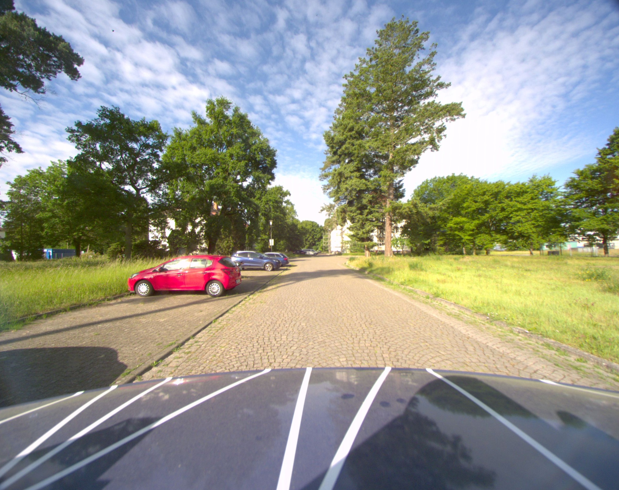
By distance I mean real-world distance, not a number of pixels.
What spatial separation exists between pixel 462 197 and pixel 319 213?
20.5m

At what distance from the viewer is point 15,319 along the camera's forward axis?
17.8 feet

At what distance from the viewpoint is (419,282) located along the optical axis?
9644mm

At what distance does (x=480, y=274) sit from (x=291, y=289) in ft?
33.8

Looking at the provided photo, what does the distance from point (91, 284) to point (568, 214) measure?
39.8m

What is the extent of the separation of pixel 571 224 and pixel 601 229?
7407 millimetres

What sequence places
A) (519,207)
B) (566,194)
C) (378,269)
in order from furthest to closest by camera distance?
(519,207) → (566,194) → (378,269)

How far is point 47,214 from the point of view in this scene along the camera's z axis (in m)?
34.5

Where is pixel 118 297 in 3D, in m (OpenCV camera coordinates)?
(-6.71, 1.84, 8.16)

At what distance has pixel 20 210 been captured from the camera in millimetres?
35557

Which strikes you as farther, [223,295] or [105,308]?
[223,295]

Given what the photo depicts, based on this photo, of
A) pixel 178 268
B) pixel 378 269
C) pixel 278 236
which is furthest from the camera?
pixel 278 236

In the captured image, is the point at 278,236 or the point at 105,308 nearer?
the point at 105,308

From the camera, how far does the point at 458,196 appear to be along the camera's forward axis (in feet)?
121

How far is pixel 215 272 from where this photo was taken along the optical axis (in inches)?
325

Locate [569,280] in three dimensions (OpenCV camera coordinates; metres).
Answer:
(11.63, 1.58, 10.40)

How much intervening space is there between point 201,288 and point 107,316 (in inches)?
99.4

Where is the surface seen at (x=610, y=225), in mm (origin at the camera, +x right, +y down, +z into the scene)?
(23964, -1541, 18585)

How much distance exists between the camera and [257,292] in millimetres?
9884

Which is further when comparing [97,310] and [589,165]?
[589,165]

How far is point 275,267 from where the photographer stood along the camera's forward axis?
18.4 meters

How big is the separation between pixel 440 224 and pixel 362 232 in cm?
1720

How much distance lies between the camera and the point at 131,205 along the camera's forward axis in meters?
24.2
